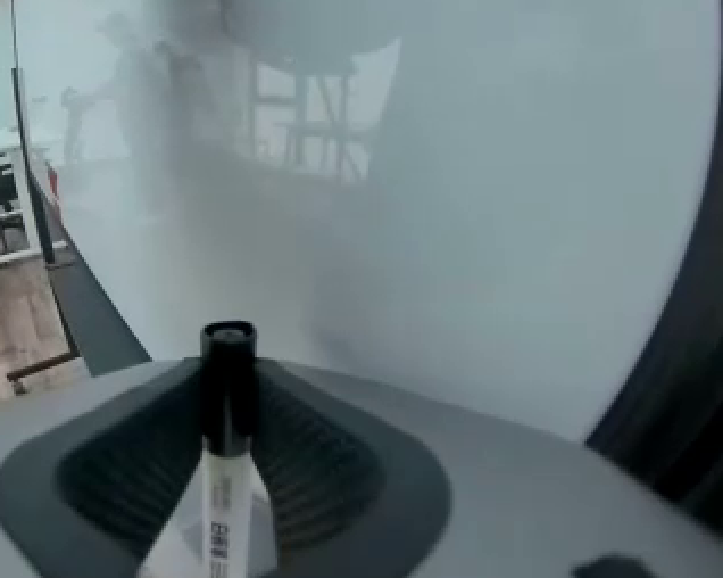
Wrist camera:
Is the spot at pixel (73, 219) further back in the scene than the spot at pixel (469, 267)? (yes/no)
yes

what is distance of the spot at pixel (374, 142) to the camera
9.5 centimetres

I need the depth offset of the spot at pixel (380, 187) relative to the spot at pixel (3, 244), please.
-139.0 centimetres

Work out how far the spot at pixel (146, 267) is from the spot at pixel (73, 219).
27.0 centimetres

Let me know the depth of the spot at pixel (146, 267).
23.2 centimetres

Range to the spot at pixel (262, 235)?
13.9 centimetres

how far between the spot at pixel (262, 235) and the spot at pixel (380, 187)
6.1 centimetres

